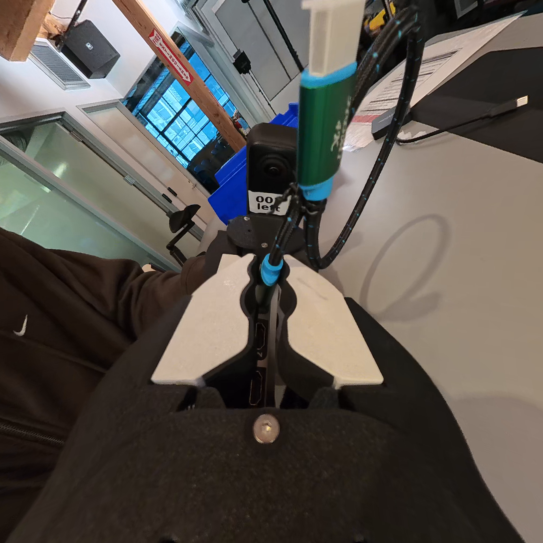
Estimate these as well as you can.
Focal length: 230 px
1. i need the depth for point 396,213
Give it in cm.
26.3 centimetres
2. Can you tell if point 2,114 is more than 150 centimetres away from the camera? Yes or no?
yes
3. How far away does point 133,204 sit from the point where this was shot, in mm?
2942 millimetres
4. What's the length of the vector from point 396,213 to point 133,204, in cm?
339.5 centimetres
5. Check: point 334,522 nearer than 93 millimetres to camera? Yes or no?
yes
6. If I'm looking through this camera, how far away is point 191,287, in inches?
12.7 inches
